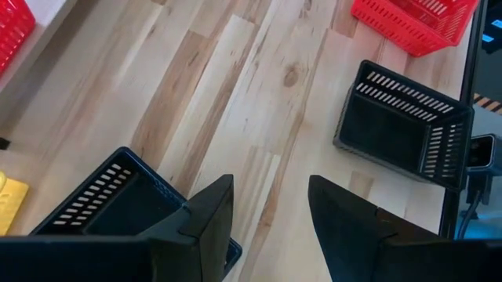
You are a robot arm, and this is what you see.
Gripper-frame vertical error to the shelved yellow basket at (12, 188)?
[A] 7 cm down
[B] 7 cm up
[A] 7 cm down
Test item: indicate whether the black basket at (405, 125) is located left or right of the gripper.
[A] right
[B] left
[A] right
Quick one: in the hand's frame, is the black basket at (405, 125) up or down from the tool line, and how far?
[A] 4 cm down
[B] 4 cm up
[A] 4 cm down
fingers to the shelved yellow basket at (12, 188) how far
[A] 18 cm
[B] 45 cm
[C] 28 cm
[C] 28 cm
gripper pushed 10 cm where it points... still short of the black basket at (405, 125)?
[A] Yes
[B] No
[A] Yes
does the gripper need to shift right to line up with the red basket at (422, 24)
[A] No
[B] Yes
[B] Yes
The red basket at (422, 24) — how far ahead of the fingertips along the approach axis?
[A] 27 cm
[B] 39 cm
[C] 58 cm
[A] 27 cm
